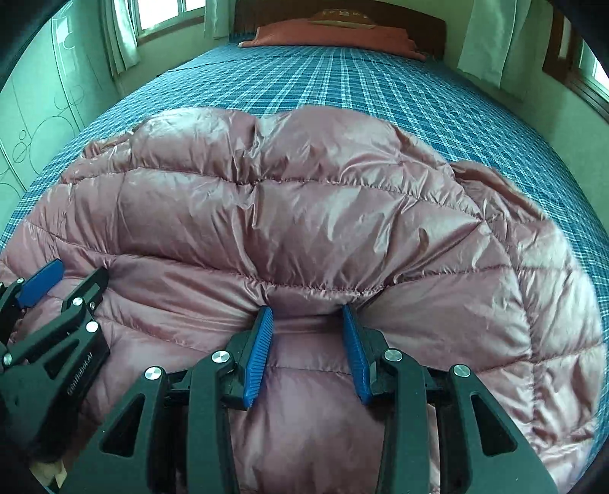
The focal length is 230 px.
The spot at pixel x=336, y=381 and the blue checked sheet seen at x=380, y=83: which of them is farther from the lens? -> blue checked sheet seen at x=380, y=83
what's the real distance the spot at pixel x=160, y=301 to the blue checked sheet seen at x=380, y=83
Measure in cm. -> 58.0
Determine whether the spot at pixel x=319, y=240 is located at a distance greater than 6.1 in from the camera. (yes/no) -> no
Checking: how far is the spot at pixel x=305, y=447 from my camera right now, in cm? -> 7.0
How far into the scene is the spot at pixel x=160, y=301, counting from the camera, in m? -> 0.106
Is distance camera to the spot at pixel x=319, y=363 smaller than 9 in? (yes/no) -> yes
